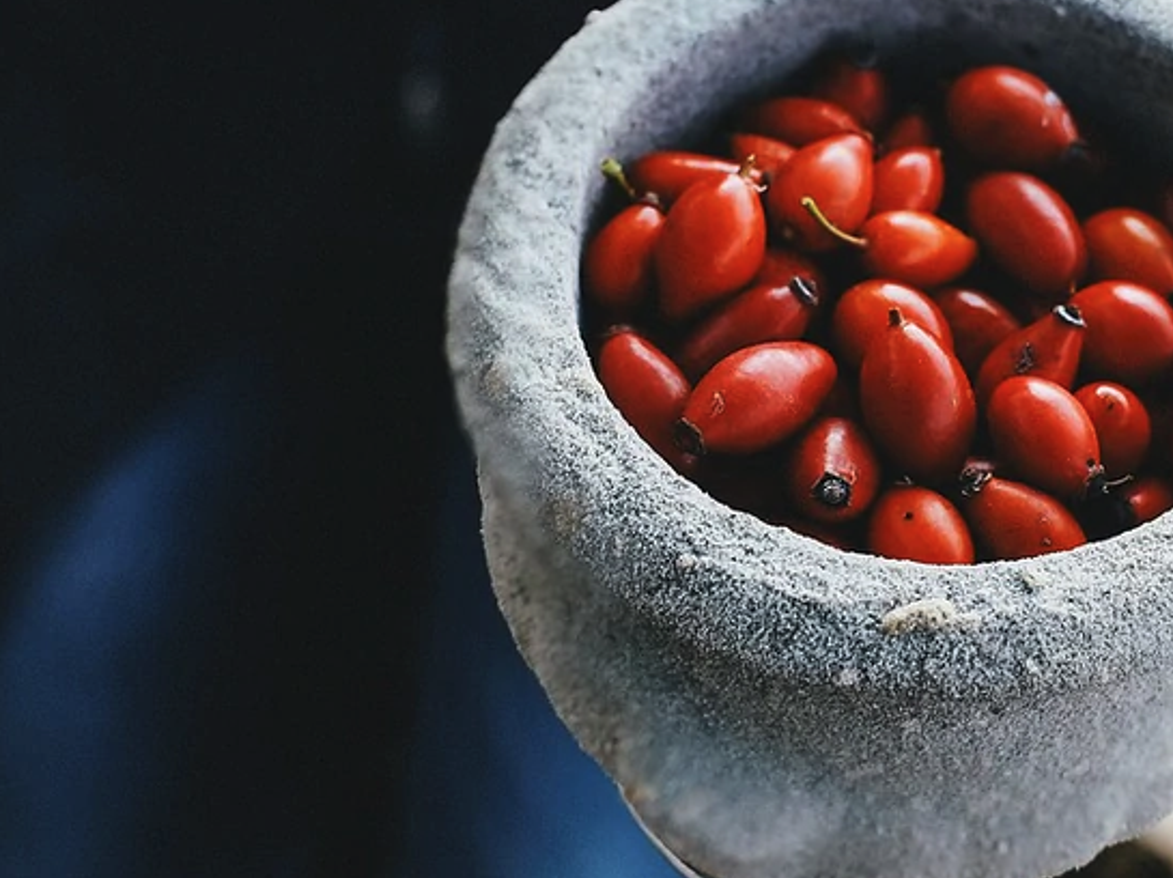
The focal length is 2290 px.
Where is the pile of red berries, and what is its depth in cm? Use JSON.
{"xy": [924, 319], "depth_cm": 29.0}
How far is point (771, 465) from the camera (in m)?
0.291
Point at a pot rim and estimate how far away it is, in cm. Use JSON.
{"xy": [859, 588], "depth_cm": 26.5}
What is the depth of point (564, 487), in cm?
27.2
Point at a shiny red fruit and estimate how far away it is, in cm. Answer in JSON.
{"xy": [915, 403], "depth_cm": 28.4}
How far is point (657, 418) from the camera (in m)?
0.284
